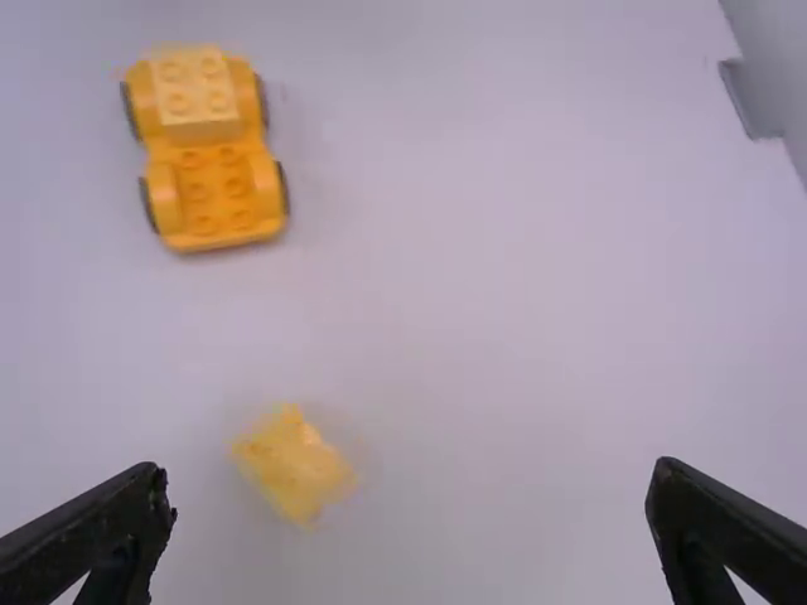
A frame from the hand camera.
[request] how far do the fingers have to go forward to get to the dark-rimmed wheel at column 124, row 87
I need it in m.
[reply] 0.164 meters
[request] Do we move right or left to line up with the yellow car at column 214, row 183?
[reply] Left
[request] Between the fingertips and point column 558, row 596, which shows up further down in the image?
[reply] Point column 558, row 596
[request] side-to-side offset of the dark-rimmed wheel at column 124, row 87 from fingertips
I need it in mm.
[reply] 124 millimeters to the left
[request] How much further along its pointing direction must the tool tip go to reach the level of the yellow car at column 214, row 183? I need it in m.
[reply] 0.155 meters
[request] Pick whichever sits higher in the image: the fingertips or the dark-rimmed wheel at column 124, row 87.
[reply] The dark-rimmed wheel at column 124, row 87
